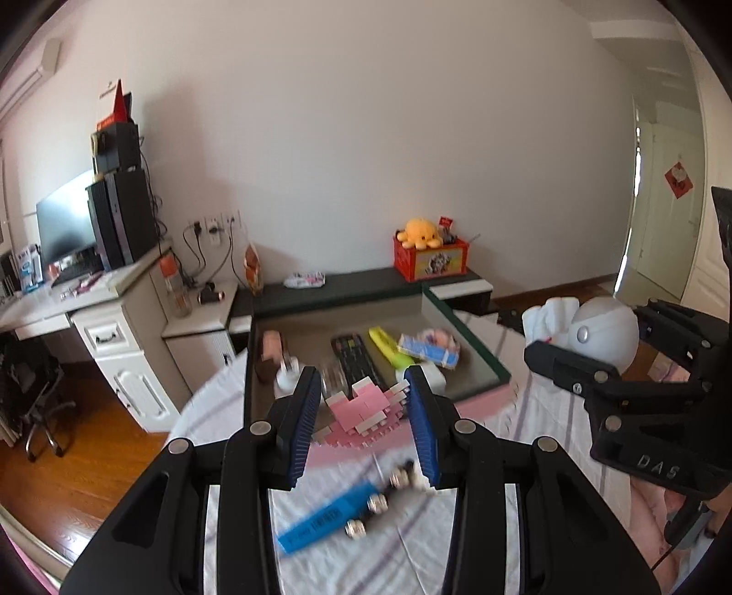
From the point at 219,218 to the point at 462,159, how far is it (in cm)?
124.7

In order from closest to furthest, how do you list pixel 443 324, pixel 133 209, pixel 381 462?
pixel 381 462 < pixel 443 324 < pixel 133 209

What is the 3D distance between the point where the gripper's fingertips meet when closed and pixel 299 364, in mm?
189

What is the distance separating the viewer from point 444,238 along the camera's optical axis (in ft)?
4.399

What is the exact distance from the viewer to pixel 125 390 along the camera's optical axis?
81.5 cm

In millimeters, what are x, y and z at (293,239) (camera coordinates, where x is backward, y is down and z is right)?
(-1279, -289, -311)

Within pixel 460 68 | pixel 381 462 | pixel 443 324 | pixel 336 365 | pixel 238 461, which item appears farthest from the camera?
pixel 460 68

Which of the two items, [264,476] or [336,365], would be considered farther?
[336,365]

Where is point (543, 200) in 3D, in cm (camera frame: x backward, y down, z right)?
(-151.0, -67.7, 123.4)

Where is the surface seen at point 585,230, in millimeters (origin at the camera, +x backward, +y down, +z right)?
(-1739, -587, 1889)

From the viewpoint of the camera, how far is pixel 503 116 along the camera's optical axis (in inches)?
47.23

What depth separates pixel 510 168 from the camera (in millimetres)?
1359

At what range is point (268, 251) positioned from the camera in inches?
50.19

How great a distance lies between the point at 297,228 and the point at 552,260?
183.8 cm

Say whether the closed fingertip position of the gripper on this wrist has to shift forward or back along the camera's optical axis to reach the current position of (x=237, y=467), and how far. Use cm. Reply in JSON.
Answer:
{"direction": "back", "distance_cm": 7.3}

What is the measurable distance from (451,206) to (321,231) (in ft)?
2.291

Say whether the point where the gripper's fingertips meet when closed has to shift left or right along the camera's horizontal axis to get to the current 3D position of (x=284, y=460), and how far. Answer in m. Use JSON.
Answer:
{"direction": "left", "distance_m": 0.020}

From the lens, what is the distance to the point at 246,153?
1040 mm

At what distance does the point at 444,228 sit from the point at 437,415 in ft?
4.716

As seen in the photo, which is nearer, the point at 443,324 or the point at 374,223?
the point at 443,324

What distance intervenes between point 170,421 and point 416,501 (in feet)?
3.930

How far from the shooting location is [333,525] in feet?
0.589

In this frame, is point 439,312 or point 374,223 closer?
point 439,312

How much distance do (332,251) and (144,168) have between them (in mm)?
1030

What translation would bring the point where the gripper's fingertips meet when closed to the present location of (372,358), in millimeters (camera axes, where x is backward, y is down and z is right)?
(-248, 43, 18)

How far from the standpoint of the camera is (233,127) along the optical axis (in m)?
0.971

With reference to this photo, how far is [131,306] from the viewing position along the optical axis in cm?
73.4
